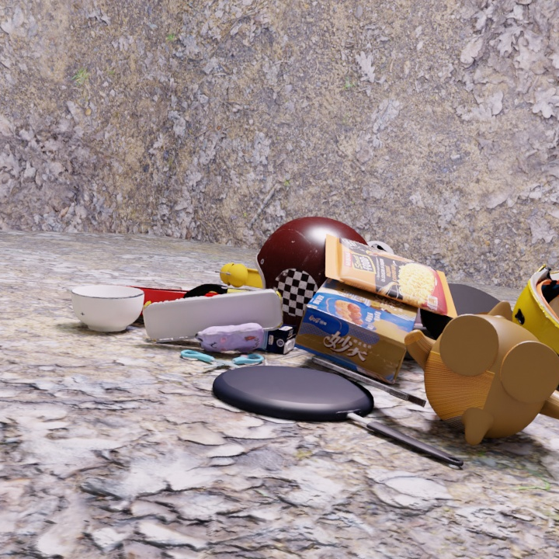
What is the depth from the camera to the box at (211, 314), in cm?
110.8
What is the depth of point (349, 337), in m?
1.054
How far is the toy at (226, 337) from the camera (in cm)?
106.7
